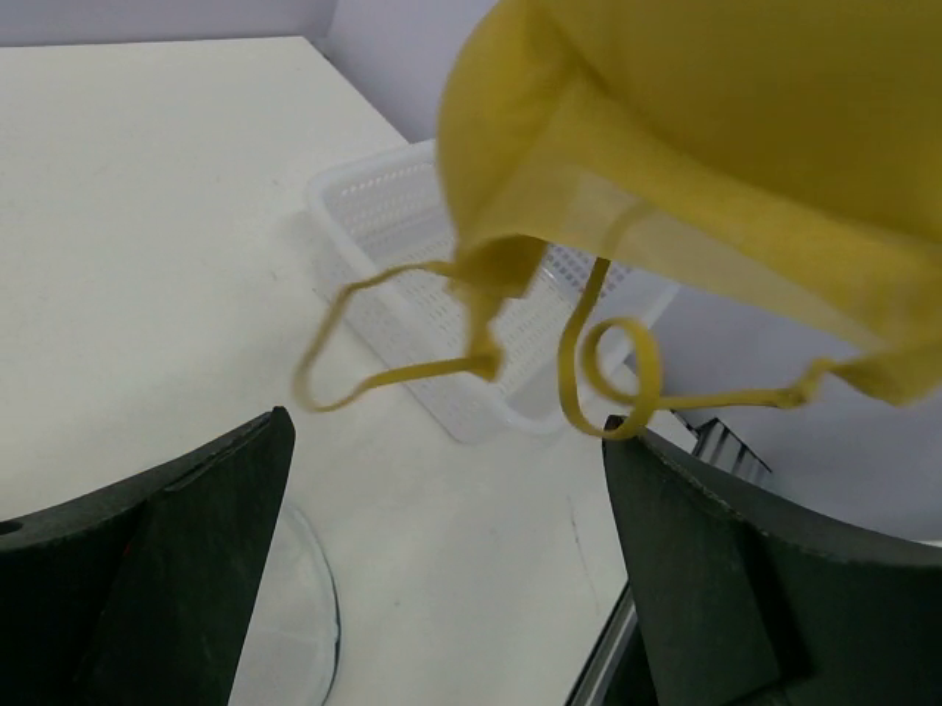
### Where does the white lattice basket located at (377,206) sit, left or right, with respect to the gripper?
left

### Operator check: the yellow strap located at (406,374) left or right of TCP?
left

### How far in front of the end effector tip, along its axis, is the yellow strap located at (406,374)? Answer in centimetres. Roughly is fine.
20 centimetres

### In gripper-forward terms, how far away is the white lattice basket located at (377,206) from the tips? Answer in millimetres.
343 millimetres

